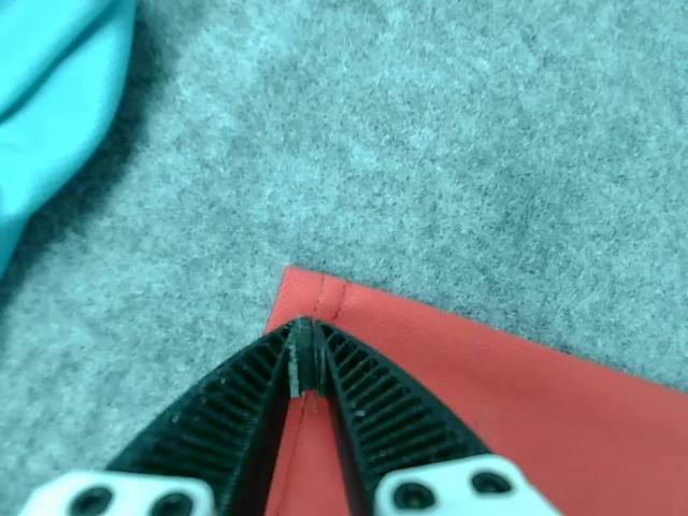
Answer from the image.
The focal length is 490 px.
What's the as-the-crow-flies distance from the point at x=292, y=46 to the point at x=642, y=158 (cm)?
12.1
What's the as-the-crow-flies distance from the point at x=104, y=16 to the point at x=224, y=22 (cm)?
3.4
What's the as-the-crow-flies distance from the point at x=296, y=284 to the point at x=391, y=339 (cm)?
3.2
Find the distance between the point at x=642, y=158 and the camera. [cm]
16.5
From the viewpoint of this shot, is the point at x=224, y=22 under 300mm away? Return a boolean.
true
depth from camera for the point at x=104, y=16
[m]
0.115
